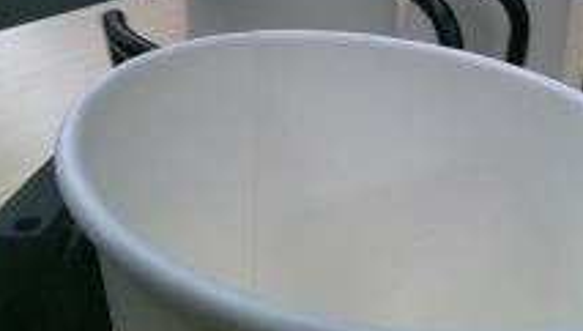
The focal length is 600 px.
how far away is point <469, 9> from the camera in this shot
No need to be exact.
20cm
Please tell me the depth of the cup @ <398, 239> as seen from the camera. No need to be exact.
10cm
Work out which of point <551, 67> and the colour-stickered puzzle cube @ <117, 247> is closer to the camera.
There isn't a colour-stickered puzzle cube in this view.
